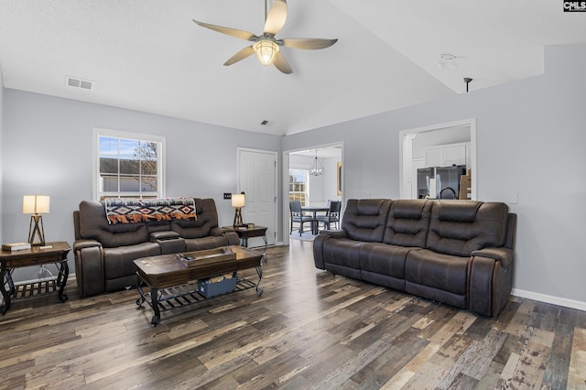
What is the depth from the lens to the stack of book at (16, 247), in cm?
311.9
